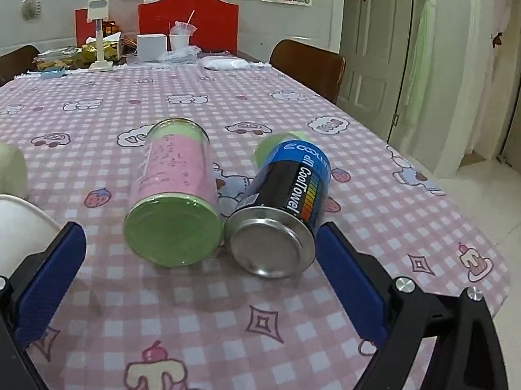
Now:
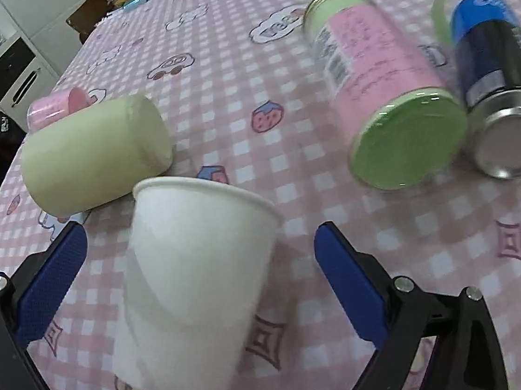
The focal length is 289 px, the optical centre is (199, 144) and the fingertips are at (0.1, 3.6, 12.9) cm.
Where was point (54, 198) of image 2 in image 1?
out of view
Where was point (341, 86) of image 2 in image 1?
[134, 183]
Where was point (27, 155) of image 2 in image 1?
out of view
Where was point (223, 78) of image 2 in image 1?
[82, 163]
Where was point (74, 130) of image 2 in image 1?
out of view
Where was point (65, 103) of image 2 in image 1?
out of view
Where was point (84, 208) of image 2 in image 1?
out of view
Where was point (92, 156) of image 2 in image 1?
out of view
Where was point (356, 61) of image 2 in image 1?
[149, 169]
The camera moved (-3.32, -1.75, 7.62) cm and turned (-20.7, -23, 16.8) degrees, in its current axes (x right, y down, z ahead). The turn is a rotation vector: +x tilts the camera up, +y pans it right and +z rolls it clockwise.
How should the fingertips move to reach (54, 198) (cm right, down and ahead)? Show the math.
In image 1: out of view, so can't triangulate
Depth ≈ 19.0 cm
Right of the camera ≈ -10.6 cm
Down from the camera ≈ 3.9 cm
From the fingertips = (right, down, depth) - fingertips = (-10.6, 3.9, 19.0) - (0.1, 3.6, 12.9) = (-10.7, 0.3, 6.1) cm
Between the fingers? no
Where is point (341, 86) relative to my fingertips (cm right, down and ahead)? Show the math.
In image 1: (134, 183)
Lens distortion: too large to triangulate
Depth ≈ 12.5 cm
Right of the camera ≈ 6.8 cm
Down from the camera ≈ -2.8 cm
From the fingertips = (right, down, depth) - fingertips = (6.8, -2.8, 12.5) - (0.1, 3.6, 12.9) = (6.7, -6.4, -0.4) cm
Between the fingers? no
